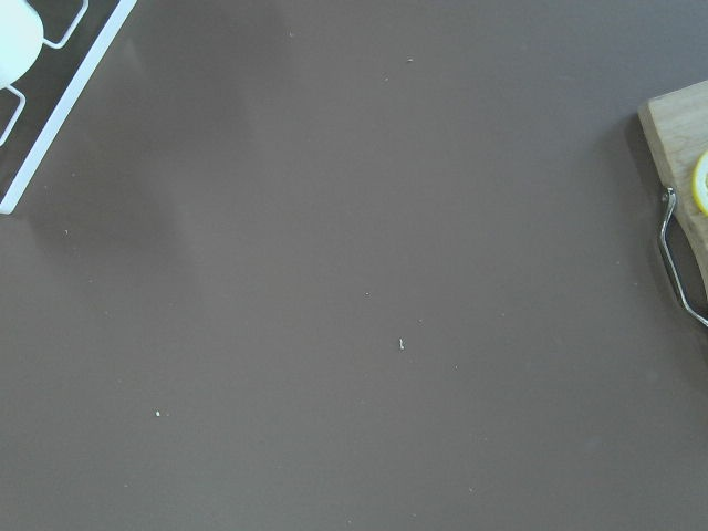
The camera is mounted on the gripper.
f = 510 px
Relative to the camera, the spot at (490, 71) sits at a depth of 14.7 inches.
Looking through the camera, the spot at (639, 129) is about 14.5 inches away.
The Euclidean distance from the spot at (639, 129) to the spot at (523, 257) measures 4.9 inches.
